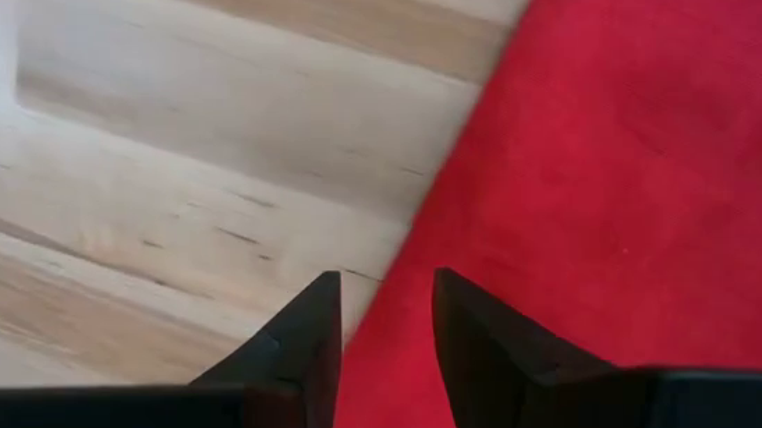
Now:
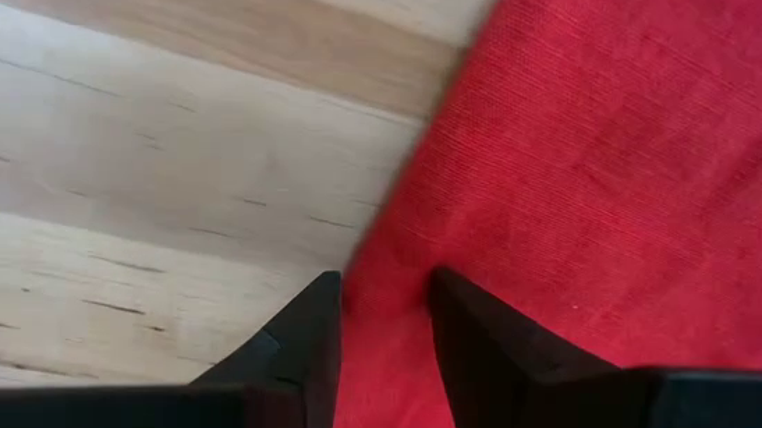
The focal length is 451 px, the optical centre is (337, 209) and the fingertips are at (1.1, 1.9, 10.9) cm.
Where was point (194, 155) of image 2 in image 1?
[311, 112]
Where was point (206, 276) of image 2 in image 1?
[308, 213]
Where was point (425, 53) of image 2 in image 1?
[483, 34]
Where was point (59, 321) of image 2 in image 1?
[194, 244]
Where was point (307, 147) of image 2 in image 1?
[392, 106]
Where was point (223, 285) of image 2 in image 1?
[320, 221]
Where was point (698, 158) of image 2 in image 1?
[730, 106]
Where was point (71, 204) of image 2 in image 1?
[216, 146]
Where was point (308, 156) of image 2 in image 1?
[393, 114]
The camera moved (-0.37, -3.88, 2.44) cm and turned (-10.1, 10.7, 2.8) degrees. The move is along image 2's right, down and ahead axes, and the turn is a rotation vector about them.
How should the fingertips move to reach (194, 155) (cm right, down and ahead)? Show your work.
Same point in image 1: (311, 112)
Lens distortion: small
Corrected for the turn = (311, 112) rotated by (10.1, -10.7, -2.8) degrees = (213, 24)
Disparity in y = 24 - 155 = -131 px
Pixels from centre = 24 - 209 = -185 px
Depth = (focal length * move down - pixels from centre * move ahead) / disparity = (451 * (-3.88) - (-185) * 2.44) / (-131) = (-1749.88 - (-451.4)) / (-131) = -1298.48 / (-131) = 9.9 cm
Right of the camera = (x - centre x) * depth / focal length = (194 - 337) * 9.9 / 451 = -3.1 cm
Down from the camera = (y - centre y) * depth / focal length = (155 - 209) * 9.9 / 451 = -1.2 cm
Offset = (right, down, depth) - fingertips = (-3.1, -1.2, 9.9) - (1.1, 1.9, 10.9) = (-4.2, -3.1, -1.0) cm
Between the fingers? no
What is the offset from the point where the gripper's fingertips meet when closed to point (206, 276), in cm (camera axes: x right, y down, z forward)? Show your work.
Same point in image 1: (308, 213)
Lens distortion: small
Corrected for the turn = (308, 213) rotated by (10.1, -10.7, -2.8) degrees = (218, 135)
Disparity in y = 135 - 276 = -141 px
Pixels from centre = 135 - 209 = -74 px
Depth = (focal length * move down - pixels from centre * move ahead) / disparity = (451 * (-3.88) - (-74) * 2.44) / (-141) = (-1749.88 - (-180.56)) / (-141) = -1569.32 / (-141) = 11.1 cm
Right of the camera = (x - centre x) * depth / focal length = (206 - 337) * 11.1 / 451 = -3.2 cm
Down from the camera = (y - centre y) * depth / focal length = (276 - 209) * 11.1 / 451 = 1.6 cm
Offset = (right, down, depth) - fingertips = (-3.2, 1.6, 11.1) - (1.1, 1.9, 10.9) = (-4.3, -0.3, 0.2) cm
Between the fingers? maybe
